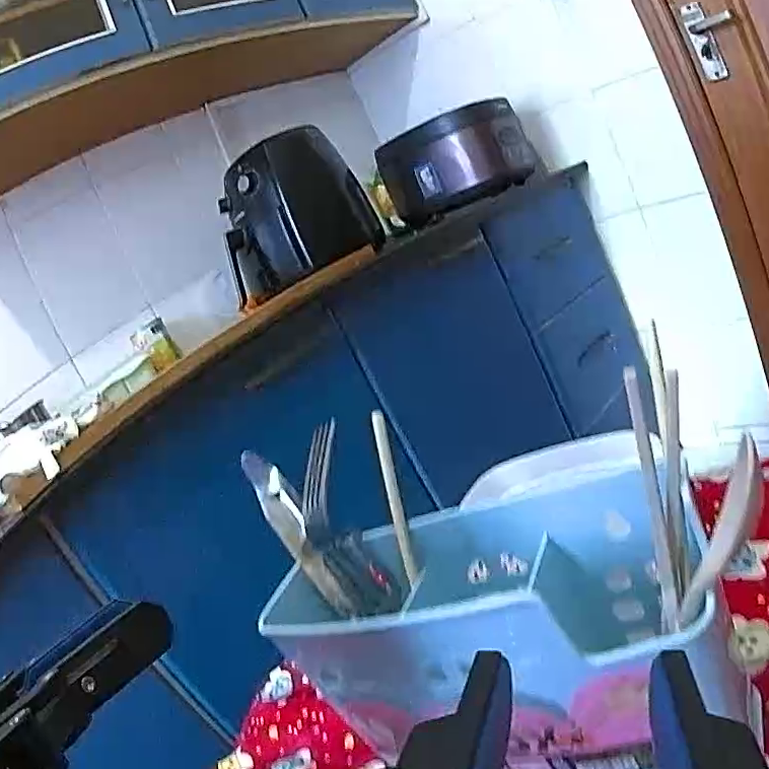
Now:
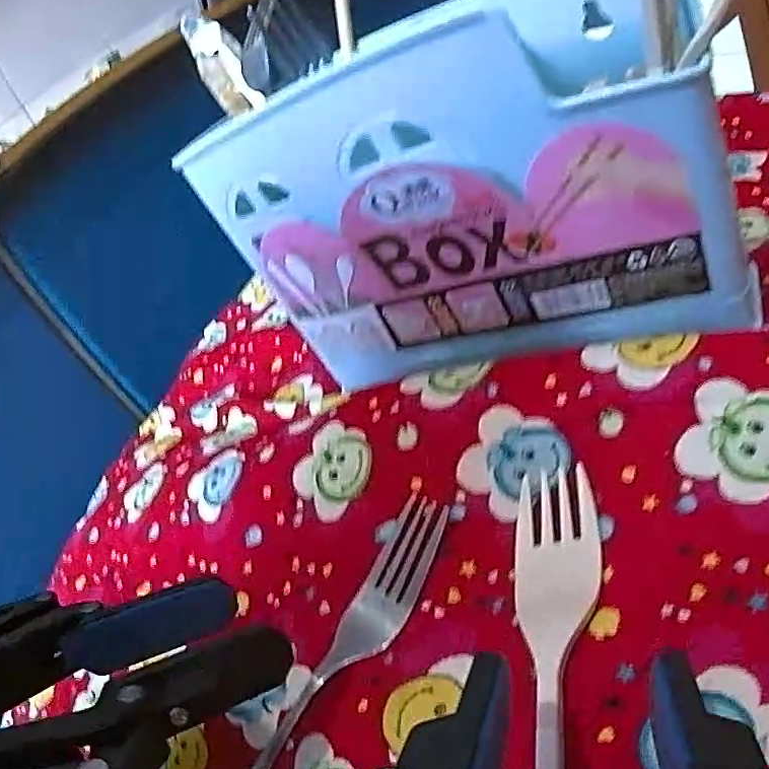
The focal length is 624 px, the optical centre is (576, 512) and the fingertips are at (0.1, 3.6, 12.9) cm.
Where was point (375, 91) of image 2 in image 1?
[443, 639]
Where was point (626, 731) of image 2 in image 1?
out of view
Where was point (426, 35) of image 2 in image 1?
[483, 611]
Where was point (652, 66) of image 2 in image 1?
[666, 586]
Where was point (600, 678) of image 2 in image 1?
out of view
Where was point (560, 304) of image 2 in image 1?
out of view
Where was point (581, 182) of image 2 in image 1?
[613, 705]
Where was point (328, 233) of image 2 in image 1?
[405, 711]
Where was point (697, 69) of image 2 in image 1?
[700, 626]
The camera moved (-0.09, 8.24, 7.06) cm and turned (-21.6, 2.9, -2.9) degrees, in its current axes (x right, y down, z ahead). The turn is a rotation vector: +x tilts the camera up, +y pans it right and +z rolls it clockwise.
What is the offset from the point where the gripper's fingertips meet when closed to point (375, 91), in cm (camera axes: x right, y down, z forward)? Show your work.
Match in image 1: (443, 639)
Lens distortion: too large to triangulate
Depth ~ 14.3 cm
Right of the camera ~ -5.8 cm
Down from the camera ~ -12.1 cm
Offset = (right, down, depth) - fingertips = (-5.8, -12.1, 14.3) - (0.1, 3.6, 12.9) = (-5.9, -15.7, 1.4) cm
Between the fingers? no
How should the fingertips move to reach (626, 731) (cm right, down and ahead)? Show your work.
Match in image 1: out of view, so can't triangulate
Depth ~ 14.2 cm
Right of the camera ~ 1.2 cm
Down from the camera ~ 5.2 cm
Offset = (right, down, depth) - fingertips = (1.2, 5.2, 14.2) - (0.1, 3.6, 12.9) = (1.1, 1.6, 1.3) cm
Between the fingers? no
